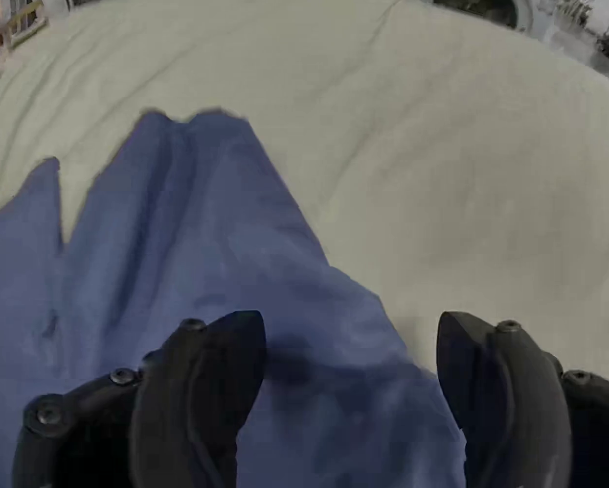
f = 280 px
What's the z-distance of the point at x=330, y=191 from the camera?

Approximately 16.6 cm.

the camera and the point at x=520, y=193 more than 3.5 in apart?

Yes.

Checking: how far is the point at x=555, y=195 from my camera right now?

Approximately 15.3 cm.

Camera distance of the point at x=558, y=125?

Approximately 18.9 cm.

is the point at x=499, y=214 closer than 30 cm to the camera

Yes.

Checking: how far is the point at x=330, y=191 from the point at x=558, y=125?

Approximately 26.8 cm.

